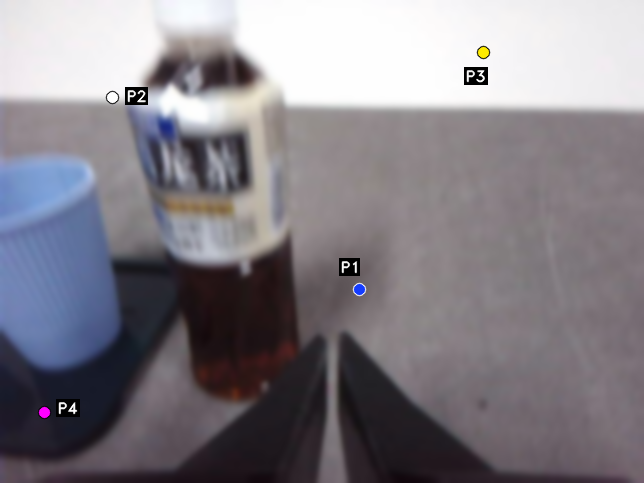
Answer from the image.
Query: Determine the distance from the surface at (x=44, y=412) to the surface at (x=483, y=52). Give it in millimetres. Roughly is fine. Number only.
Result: 634
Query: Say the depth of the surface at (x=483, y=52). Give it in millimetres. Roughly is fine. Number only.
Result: 627
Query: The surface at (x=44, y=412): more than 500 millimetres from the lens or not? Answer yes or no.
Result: no
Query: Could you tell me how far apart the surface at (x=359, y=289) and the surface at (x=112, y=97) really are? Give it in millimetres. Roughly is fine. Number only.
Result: 583
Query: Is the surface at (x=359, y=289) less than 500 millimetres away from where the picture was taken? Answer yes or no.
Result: yes
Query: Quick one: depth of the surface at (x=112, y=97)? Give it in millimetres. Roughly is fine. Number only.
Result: 711
